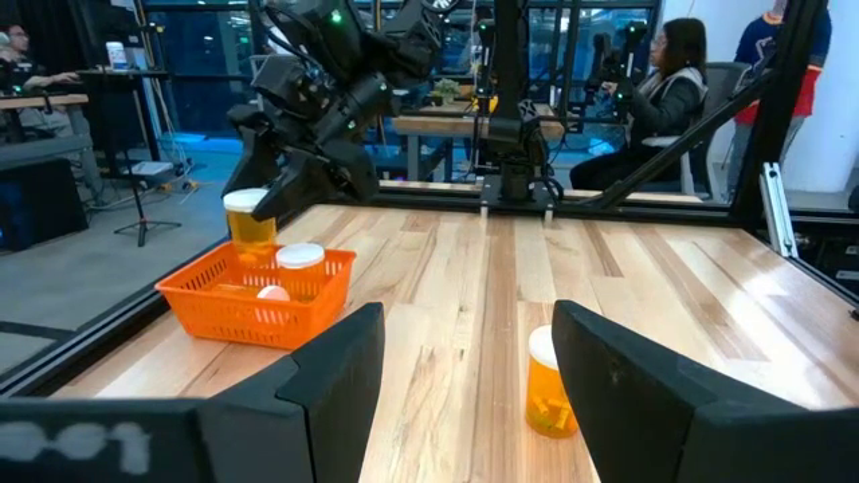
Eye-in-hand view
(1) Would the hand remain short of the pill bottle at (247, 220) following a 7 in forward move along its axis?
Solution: Yes
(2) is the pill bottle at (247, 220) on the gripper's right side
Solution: No
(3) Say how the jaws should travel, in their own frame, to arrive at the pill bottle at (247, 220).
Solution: Left 7.4 in; down 2.4 in; forward 11.8 in
